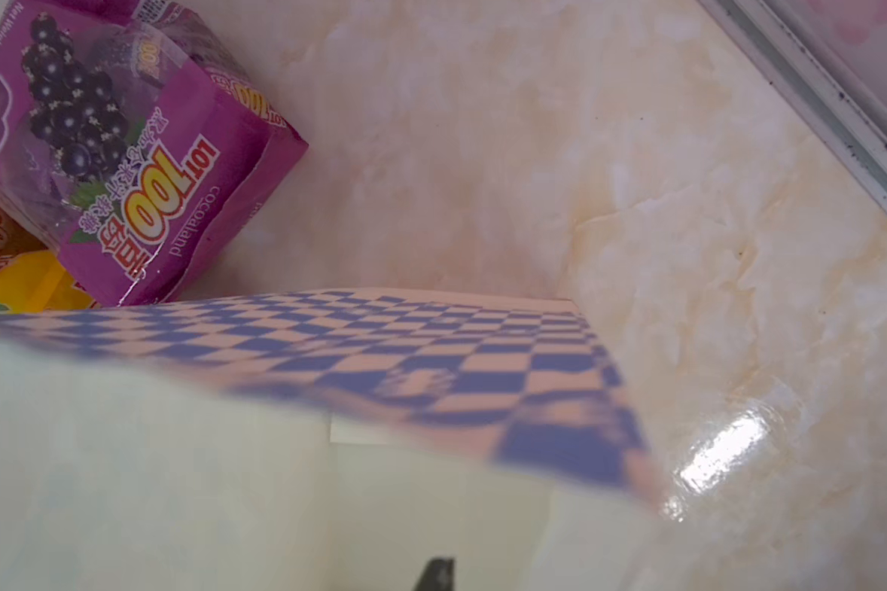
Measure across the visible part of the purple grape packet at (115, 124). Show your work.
Real size ≈ 14.0 cm
Endpoints: (20, 222), (208, 29)
Size in pixels = √((208 − 20)² + (222 − 29)²) = 269 px
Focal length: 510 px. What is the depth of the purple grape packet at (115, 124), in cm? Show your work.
Distance = focal length × real size ÷ size in pixels = 510 × 14.0 ÷ 269 = 26.5 cm
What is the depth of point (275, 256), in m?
0.329
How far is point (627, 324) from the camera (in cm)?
30.4
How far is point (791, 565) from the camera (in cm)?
30.0
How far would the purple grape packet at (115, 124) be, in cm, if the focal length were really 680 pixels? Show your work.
Distance = focal length × real size ÷ size in pixels = 680 × 14.0 ÷ 269 = 35.4 cm
